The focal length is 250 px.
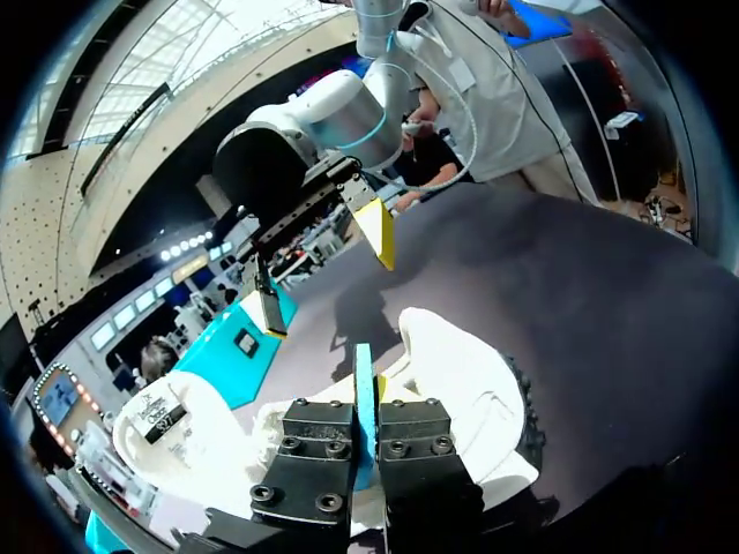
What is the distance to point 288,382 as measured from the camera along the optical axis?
1.226 feet

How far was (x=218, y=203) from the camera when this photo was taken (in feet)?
17.814

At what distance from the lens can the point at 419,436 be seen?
71mm

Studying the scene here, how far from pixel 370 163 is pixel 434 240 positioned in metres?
0.213

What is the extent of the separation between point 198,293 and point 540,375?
6568mm

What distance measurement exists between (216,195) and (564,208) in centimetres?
699.7

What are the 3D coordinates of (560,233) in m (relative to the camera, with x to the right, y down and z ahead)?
(0.245, -0.062, 0.235)

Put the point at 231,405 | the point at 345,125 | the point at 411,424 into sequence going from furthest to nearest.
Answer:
the point at 231,405 > the point at 345,125 > the point at 411,424

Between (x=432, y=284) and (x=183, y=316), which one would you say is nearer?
(x=432, y=284)

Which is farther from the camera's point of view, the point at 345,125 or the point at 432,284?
the point at 432,284

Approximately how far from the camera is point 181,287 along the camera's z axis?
4961 millimetres

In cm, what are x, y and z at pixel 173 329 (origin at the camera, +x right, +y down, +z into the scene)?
(-460.8, 112.4, 439.1)

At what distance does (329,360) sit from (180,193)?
22.900 feet

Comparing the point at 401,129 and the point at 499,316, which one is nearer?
the point at 499,316

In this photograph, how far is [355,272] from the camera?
63.8cm

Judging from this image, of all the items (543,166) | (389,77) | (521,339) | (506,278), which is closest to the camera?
(521,339)

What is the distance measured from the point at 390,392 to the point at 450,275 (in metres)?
0.269

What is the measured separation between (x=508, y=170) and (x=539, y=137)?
0.488ft

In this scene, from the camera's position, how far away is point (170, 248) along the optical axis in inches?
194.43

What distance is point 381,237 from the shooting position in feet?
0.446

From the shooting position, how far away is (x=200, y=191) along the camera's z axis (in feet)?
16.700

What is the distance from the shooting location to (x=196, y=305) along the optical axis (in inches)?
188.69

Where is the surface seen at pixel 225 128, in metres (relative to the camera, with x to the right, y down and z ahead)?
(-3.481, -3.773, 4.373)
